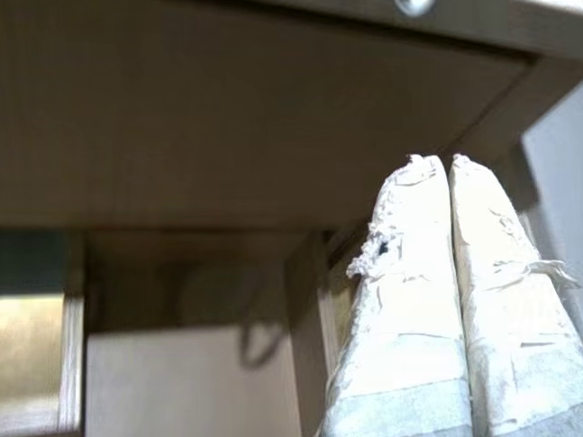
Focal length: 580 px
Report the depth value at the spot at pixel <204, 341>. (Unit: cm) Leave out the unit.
74.7
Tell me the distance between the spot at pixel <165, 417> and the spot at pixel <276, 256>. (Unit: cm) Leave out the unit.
22.7
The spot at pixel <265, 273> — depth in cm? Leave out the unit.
79.8
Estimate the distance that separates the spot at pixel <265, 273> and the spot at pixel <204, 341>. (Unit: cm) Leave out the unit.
11.7
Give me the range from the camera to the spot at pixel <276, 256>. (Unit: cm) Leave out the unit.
76.6
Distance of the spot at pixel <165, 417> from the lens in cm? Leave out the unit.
70.2
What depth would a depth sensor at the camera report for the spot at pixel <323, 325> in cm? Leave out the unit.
68.1
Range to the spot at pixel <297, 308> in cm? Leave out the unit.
75.1
